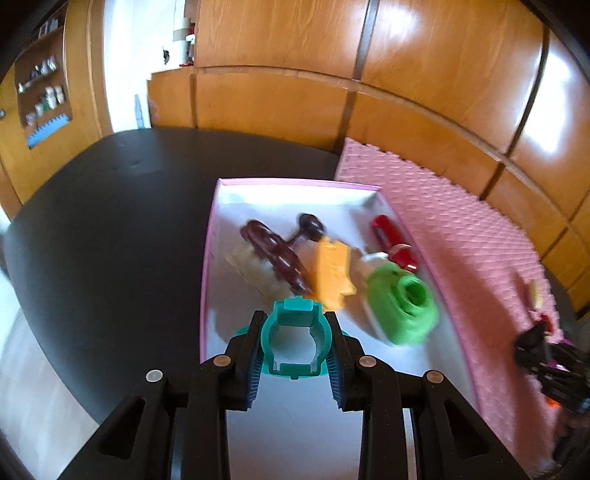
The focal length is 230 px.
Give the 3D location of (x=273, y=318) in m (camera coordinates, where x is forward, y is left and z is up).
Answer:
(0.103, 0.009, -0.028)

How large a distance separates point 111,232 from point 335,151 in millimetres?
461

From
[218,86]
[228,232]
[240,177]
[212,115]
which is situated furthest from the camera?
[212,115]

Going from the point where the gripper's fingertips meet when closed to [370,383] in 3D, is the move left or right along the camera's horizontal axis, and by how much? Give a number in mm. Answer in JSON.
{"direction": "right", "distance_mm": 26}

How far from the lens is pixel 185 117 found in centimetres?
48.3

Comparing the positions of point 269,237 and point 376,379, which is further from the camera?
point 269,237

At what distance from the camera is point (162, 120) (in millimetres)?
509

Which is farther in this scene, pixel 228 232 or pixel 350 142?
pixel 350 142

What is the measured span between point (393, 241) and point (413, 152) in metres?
0.332

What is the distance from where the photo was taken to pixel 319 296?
0.497ft

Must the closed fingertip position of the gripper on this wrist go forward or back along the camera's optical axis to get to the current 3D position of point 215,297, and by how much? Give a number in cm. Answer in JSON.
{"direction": "forward", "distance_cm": 3.3}

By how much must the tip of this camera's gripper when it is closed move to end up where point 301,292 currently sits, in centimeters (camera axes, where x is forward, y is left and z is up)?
(0.9, -0.5, 1.3)

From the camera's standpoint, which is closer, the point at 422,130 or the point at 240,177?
the point at 240,177

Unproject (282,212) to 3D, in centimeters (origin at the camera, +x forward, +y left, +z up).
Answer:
(23.4, 1.1, 4.7)

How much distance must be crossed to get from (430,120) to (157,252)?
0.525 meters

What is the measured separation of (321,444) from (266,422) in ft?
0.129

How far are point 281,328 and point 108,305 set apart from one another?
186mm

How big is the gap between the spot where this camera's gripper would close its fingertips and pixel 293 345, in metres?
0.034

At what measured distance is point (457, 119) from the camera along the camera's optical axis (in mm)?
306

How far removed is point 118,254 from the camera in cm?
21.6

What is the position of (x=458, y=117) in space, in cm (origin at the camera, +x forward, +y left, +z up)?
(30.4, -33.6, 28.7)

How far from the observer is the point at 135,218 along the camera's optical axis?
0.841ft

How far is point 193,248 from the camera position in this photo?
23.3 cm

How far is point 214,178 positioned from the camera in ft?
1.074

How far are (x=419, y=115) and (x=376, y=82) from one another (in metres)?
0.109

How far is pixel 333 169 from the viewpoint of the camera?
377 millimetres

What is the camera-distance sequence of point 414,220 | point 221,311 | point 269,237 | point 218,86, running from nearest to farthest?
point 269,237
point 221,311
point 414,220
point 218,86
